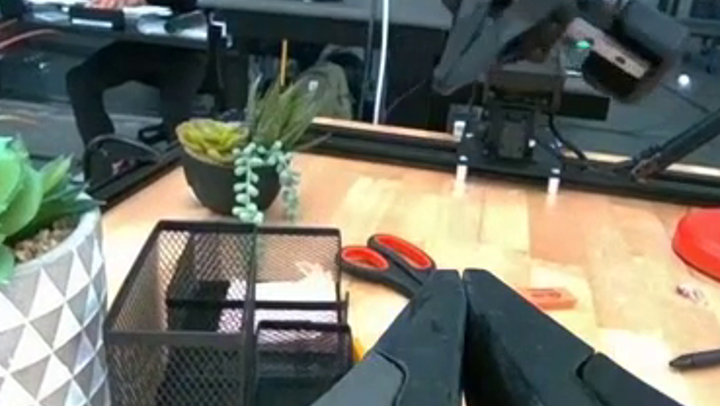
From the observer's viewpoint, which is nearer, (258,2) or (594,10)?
(594,10)

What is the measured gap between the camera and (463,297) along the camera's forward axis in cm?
9.0

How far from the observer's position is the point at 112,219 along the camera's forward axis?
1.848 ft

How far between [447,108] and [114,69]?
73.96 inches

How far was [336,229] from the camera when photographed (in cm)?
45.3

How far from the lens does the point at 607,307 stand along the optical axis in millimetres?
482

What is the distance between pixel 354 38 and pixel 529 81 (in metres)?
0.443

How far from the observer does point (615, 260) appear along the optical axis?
56.3 centimetres

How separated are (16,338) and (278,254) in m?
0.239

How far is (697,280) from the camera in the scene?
53.5cm

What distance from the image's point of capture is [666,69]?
1.084 ft

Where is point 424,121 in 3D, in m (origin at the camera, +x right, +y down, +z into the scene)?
(0.113, -0.142, 1.099)

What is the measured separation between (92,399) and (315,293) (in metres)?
0.185

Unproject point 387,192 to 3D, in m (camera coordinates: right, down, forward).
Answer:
(0.030, -0.012, 0.683)

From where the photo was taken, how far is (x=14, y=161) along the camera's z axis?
0.237 m

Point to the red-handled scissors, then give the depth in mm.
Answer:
(383, 256), 519 mm

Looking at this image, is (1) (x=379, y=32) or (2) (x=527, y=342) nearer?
(2) (x=527, y=342)

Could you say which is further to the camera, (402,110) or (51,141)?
(51,141)
